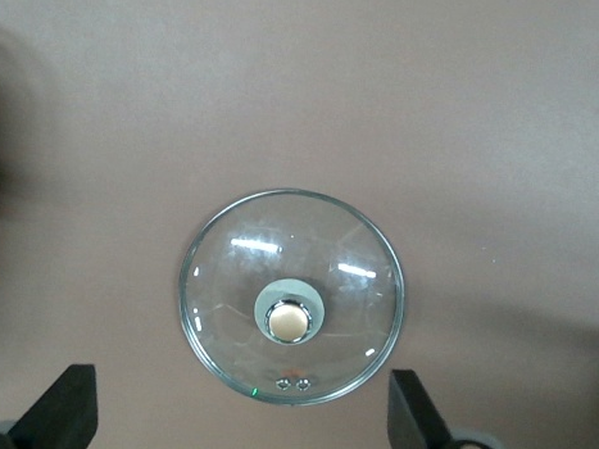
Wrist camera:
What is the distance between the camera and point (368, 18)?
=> 483 mm
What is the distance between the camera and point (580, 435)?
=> 564 mm
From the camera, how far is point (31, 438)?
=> 112 mm
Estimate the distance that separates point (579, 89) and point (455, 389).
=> 335 mm
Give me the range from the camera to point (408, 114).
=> 500 mm
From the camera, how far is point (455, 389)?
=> 556 mm
